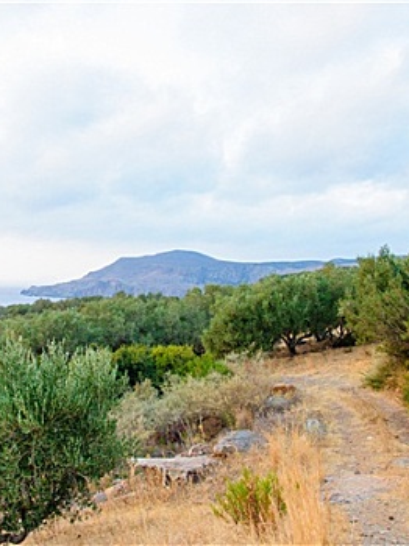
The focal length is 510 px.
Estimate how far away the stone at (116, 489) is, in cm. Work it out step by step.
Opposite edges: (105, 497), (128, 481)
Physical span: about 37.1 cm
Span in pixels = sqrt((128 - 105)^2 + (497 - 481)^2) = 28 px
Distance from the camera = focal length * physical span / span in pixels = 510 * 37.1 / 28 = 675.8 cm
